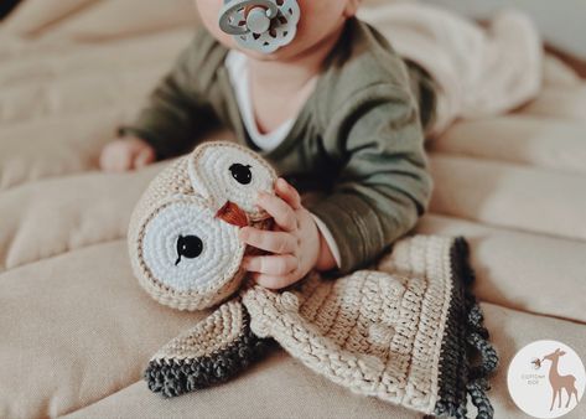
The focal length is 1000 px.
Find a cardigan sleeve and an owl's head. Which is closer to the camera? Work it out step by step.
Cardigan sleeve: pixel (376, 174), depth ≈ 67.5 cm
Owl's head: pixel (197, 224), depth ≈ 55.2 cm
Depths: 55.2 < 67.5
Closer to the camera: owl's head
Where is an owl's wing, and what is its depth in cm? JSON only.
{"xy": [206, 352], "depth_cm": 53.9}
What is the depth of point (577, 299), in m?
0.603
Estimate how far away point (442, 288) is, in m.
0.593
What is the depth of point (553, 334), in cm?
57.1
